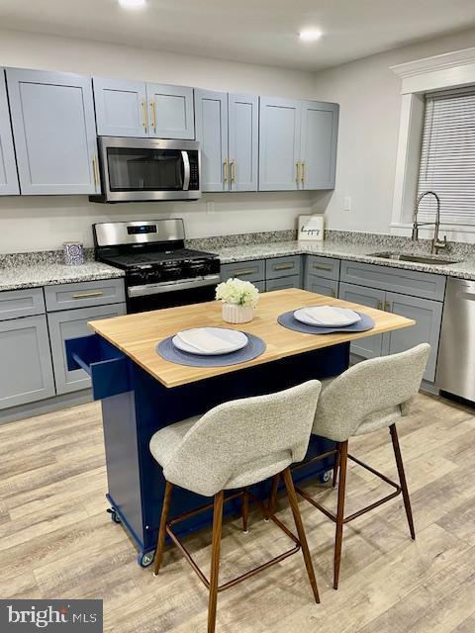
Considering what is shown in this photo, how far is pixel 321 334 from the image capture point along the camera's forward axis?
1795 millimetres

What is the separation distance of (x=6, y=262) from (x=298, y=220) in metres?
2.74

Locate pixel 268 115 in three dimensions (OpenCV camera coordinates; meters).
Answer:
(0.27, -1.72, 3.94)

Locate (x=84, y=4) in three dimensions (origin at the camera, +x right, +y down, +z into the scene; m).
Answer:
(-0.88, -1.79, 2.65)

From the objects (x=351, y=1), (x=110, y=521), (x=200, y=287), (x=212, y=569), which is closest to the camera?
(x=212, y=569)

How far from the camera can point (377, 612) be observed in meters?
1.64

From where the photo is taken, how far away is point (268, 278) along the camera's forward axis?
3.98 meters

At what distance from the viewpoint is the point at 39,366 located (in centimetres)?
298

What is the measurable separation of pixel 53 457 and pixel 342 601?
1713mm

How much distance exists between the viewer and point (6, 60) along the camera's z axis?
307 cm

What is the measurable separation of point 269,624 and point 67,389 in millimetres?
2071

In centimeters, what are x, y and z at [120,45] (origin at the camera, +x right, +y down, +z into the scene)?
(-87, -201, 344)

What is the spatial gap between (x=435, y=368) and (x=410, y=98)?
2.16 metres

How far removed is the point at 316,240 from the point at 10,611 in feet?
12.7

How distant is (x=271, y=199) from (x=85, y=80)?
2.04m

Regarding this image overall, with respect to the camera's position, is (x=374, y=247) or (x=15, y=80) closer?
(x=15, y=80)

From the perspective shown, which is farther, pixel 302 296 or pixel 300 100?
pixel 300 100

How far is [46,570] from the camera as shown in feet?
5.98

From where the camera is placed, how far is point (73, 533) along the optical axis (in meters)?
2.03

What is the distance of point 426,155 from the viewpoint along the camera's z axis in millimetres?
3844

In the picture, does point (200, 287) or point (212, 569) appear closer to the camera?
point (212, 569)

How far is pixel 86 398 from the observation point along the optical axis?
10.7ft

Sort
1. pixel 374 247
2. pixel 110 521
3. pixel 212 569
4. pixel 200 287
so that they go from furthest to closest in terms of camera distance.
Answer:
pixel 374 247, pixel 200 287, pixel 110 521, pixel 212 569
